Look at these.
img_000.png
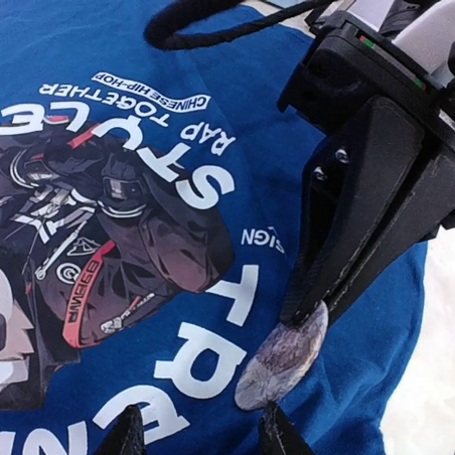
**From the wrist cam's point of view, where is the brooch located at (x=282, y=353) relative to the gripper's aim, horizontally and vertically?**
26 millimeters to the right, 7 millimeters up.

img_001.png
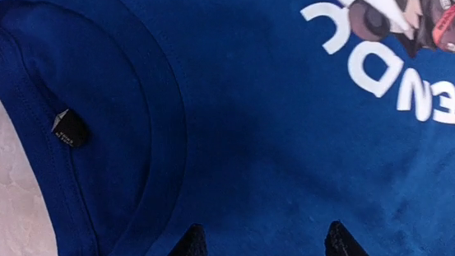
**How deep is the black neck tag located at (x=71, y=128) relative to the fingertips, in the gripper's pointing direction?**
34 millimeters.

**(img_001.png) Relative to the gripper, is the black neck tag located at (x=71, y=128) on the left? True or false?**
True.

